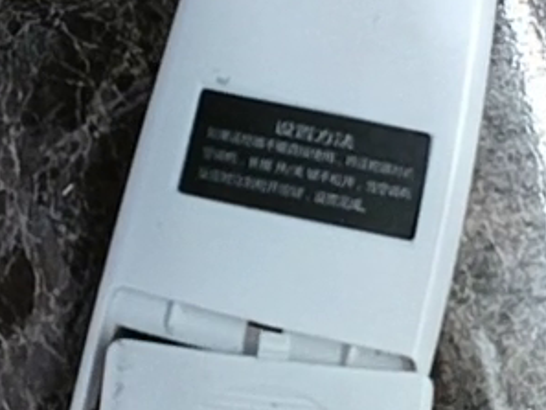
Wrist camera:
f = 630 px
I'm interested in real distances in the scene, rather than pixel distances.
The distance of pixel x=217, y=379 from pixel x=480, y=306 is about 52 mm.
The direct distance between pixel x=269, y=276 and pixel x=199, y=383 works out to 19 mm.
The depth of pixel x=480, y=306 is 111 mm.
In this image, the depth of pixel x=10, y=318 is roughly 111 mm.
Pixel x=361, y=366 and pixel x=10, y=318 sit about 65 mm from each other.
The camera depth at pixel x=269, y=276 is 94 mm.
From where the picture was taken, pixel x=361, y=326 is about 93 mm away.
